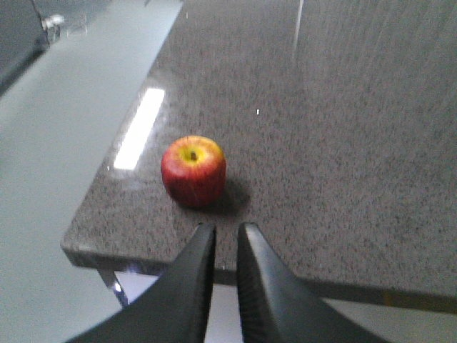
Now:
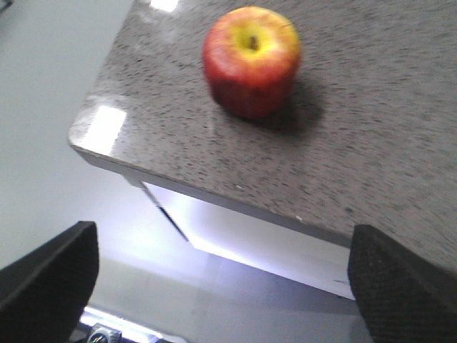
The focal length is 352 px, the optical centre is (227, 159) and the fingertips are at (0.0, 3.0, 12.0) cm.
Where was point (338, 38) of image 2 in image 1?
[253, 152]
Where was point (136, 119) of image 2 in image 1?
[115, 222]
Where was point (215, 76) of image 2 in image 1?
[170, 178]
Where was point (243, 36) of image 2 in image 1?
[186, 153]
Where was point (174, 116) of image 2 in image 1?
[143, 216]
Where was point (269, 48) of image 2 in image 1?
[203, 157]
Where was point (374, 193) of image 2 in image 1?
[292, 243]
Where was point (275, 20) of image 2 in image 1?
[205, 141]
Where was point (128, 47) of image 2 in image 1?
[106, 177]
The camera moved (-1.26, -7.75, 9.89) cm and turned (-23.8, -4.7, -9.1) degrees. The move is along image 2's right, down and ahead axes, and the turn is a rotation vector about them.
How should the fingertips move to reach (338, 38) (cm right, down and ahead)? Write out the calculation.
In image 1: (253, 152)
Lens distortion: small
With the camera's turn undone = (253, 152) rotated by (23.8, 4.7, 9.1) degrees = (300, 2)
Parallax in x = 300 - 338 = -38 px
Pixels from centre = 300 - 227 = 73 px
Depth = (focal length × move right - pixels from centre × move ahead) / parallax = (352 × (-1.26) - 73 × 9.89) / (-38) = (-443.52 - 721.97) / (-38) = -1165.49 / (-38) = 30.7 cm
Right of the camera ≈ 9.5 cm
Down from the camera ≈ -10.5 cm
From the fingertips = (right, down, depth) - fingertips = (9.5, -10.5, 30.7) - (0.0, 3.0, 12.0) = (9.5, -13.5, 18.7) cm
Between the fingers? no
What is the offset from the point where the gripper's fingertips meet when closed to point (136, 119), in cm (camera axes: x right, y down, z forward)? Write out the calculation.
In image 1: (115, 222)
Lens distortion: small
With the camera's turn undone = (115, 222) rotated by (23.8, 4.7, 9.1) degrees = (147, 58)
Parallax in y = 58 - 119 = -61 px
Pixels from centre = 58 - 159 = -101 px
Depth = (focal length × move down - pixels from centre × move ahead) / parallax = (352 × (-7.75) - (-101) × 9.89) / (-61) = (-2728 - (-998.89)) / (-61) = -1729.11 / (-61) = 28.3 cm
Right of the camera = (x - centre x) × depth / focal length = (136 - 227) × 28.3 / 352 = -7.3 cm
Down from the camera = (y - centre y) × depth / focal length = (119 - 159) × 28.3 / 352 = -3.2 cm
From the fingertips = (right, down, depth) - fingertips = (-7.3, -3.2, 28.3) - (0.0, 3.0, 12.0) = (-7.3, -6.2, 16.3) cm
Between the fingers? no
